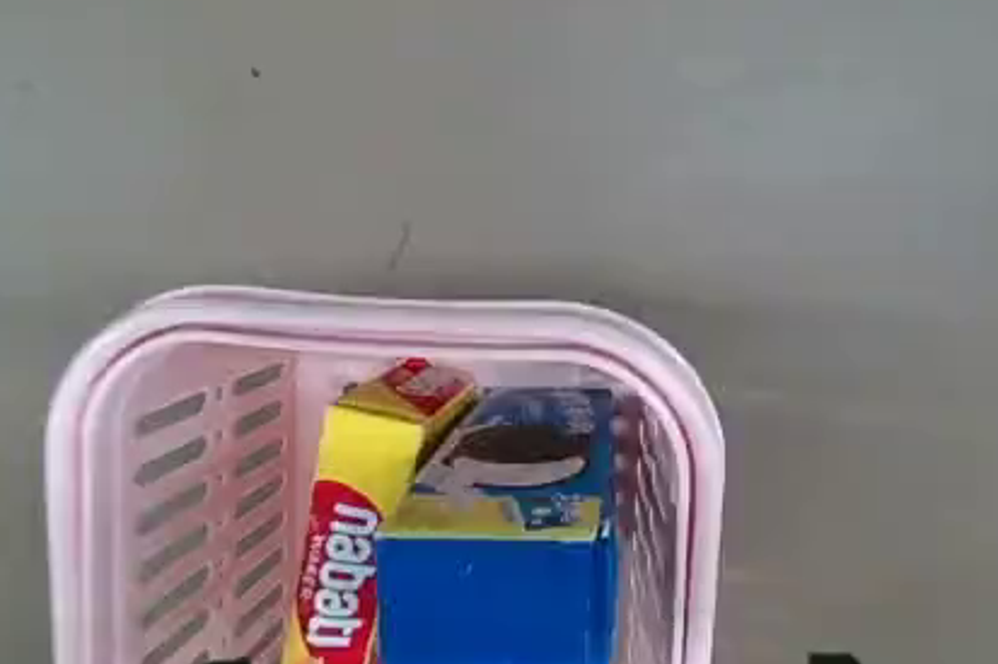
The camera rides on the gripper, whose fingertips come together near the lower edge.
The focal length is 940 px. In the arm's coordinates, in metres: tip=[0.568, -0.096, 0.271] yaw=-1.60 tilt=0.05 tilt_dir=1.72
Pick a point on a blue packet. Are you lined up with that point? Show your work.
Blue packet: pixel (496, 614)
Where the gripper would land: (600, 393)
Offset right in the image ≈ -0.022 m
Offset up in the image ≈ -0.033 m
Image right, in the arm's axes = (cos(yaw), sin(yaw)) = (cos(-1.60), sin(-1.60)) = (-0.029, -1.000)
Image up, in the arm's axes = (-sin(yaw), cos(yaw)) = (1.000, -0.029)
Move = offset right × image right + offset up × image up = -0.022 × (-0.029, -1.000) + (-0.033) × (1.000, -0.029) = (-0.032, 0.023) m
New position = tip + move = (0.568, -0.096) + (-0.032, 0.023) = (0.536, -0.073) m
Length of the move = √((-0.032)² + 0.023²) = 0.039 m
Lined up (within 0.02 m)? 0.039 ≥ 0.02, so no
